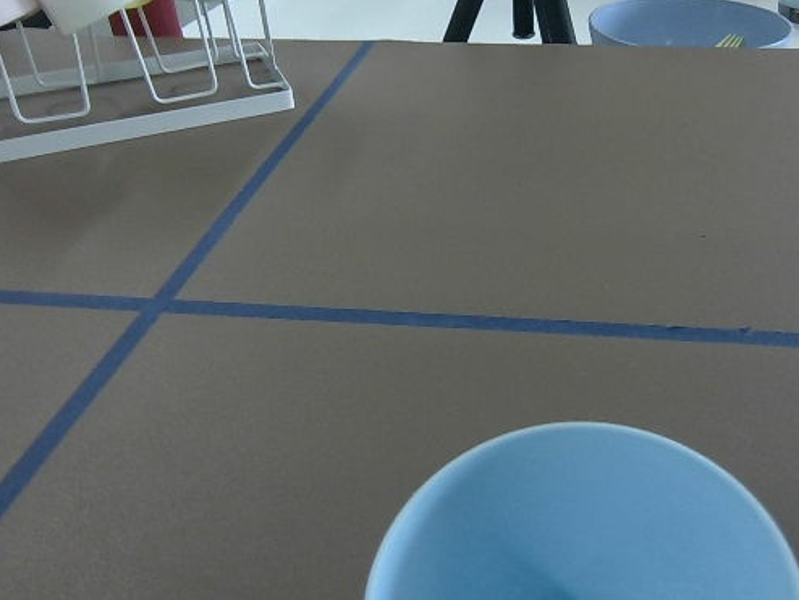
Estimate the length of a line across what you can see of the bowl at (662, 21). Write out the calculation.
Actual size ≈ 19.6 cm
Opposite edges: (589, 21), (788, 21)
Size in pixels = 788 − 589 = 199 px
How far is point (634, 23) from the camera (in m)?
0.811
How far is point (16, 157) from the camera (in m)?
0.490
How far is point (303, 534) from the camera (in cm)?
24.8
